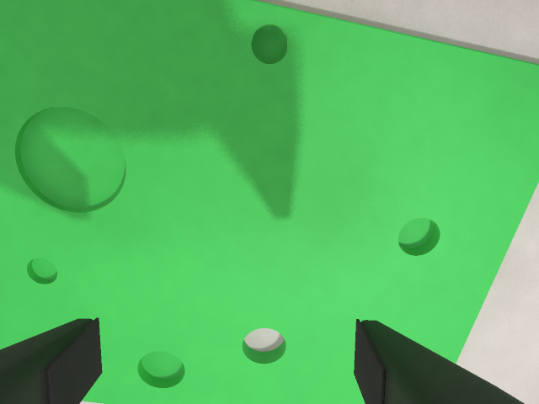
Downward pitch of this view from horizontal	70 deg
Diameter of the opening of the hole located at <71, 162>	4 cm
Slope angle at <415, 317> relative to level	0 deg
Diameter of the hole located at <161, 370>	2 cm
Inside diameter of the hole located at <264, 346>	2 cm
